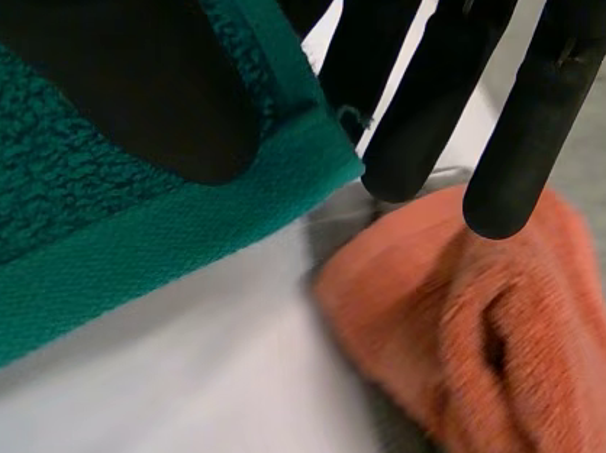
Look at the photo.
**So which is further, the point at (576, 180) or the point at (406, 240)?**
The point at (576, 180)

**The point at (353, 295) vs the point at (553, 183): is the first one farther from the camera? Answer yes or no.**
No

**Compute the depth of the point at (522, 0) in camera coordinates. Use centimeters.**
55.6 cm

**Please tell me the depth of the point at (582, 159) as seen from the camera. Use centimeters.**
57.7 cm

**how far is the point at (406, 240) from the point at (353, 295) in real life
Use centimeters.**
3.4 cm

